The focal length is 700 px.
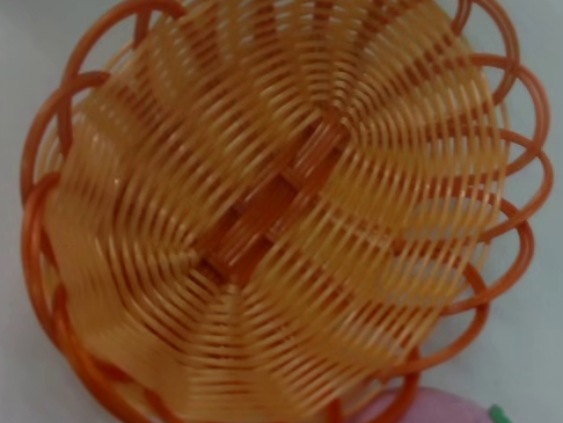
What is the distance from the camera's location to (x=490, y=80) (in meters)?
0.26

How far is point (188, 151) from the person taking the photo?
207 millimetres

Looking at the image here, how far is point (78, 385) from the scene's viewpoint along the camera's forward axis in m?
0.18

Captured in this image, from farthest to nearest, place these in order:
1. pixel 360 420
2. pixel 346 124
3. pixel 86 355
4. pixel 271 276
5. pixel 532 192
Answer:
1. pixel 532 192
2. pixel 346 124
3. pixel 271 276
4. pixel 360 420
5. pixel 86 355

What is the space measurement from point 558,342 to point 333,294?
0.334 ft

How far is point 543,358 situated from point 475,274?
69 millimetres

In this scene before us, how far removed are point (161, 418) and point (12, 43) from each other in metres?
0.12

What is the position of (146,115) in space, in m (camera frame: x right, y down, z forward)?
(-0.037, -0.026, 0.196)

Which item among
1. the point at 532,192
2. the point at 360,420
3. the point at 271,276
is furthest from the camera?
the point at 532,192

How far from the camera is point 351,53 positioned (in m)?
0.24

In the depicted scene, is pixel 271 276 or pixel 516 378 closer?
pixel 271 276

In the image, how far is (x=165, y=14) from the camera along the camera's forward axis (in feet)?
0.62

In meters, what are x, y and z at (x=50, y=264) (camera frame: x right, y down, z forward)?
(-0.052, 0.012, 0.162)

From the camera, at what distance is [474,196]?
0.22 metres

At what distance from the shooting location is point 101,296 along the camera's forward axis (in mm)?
175

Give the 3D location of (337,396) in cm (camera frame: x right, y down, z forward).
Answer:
(1.4, 4.7, 17.6)

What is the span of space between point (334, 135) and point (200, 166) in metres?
0.05

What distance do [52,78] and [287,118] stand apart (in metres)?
0.07

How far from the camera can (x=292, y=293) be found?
0.20m

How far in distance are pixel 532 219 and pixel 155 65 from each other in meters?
0.16

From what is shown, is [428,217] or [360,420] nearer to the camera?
[360,420]

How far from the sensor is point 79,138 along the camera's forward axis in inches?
6.84

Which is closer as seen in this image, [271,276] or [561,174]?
[271,276]
